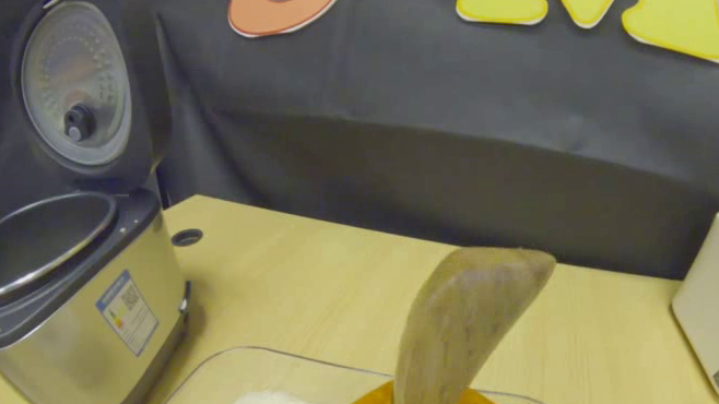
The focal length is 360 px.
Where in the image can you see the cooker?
(73, 318)

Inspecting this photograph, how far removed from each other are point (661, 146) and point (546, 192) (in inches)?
6.72

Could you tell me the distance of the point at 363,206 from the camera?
598mm

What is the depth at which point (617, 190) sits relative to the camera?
14.43 inches

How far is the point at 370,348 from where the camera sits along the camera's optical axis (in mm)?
313

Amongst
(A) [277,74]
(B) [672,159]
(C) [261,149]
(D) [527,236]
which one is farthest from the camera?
(C) [261,149]

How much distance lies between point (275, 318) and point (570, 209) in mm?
396

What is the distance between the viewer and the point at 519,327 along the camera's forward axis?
327 millimetres

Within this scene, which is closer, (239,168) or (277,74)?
(277,74)

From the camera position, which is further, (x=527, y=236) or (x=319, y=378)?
(x=527, y=236)

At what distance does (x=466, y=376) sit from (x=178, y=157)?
0.950 m

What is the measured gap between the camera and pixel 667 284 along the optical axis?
1.196 feet

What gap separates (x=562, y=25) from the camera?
1.112 ft

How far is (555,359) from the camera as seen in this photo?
0.274 meters

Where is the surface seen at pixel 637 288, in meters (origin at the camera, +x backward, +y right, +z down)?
(-0.365, 0.372, 0.121)

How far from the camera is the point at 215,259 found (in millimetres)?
487

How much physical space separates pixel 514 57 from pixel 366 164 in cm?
28.1

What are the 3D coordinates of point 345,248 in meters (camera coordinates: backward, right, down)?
(-0.507, -0.020, 0.073)

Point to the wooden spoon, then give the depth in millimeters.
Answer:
(456, 340), 83 millimeters
